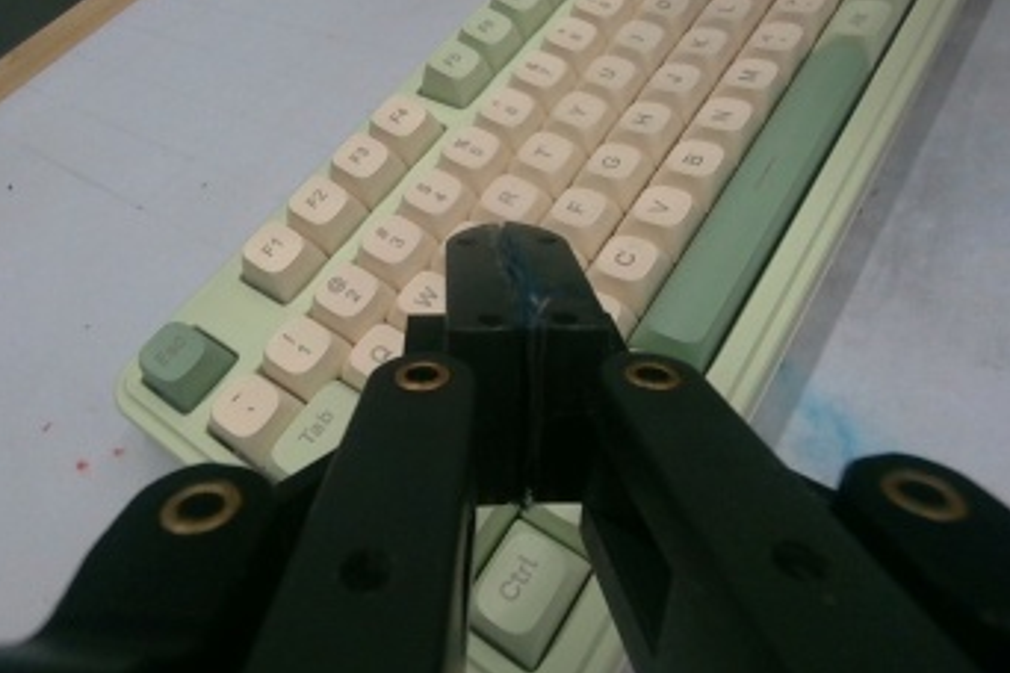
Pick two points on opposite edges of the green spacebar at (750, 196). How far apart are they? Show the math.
True span ≈ 1.7 cm
Endpoints: (727, 184), (786, 217)
Span in pixels = √((786 - 727)² + (217 - 184)²) = 68 px
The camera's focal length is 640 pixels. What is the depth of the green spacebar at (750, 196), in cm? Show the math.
Distance from the camera = focal length · true span / span in pixels = 640 · 1.7 / 68 = 16.0 cm
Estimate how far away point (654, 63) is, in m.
0.20
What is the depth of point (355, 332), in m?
0.16
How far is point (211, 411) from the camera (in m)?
0.15
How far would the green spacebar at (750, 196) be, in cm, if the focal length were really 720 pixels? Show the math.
Distance from the camera = focal length · true span / span in pixels = 720 · 1.7 / 68 = 18.0 cm
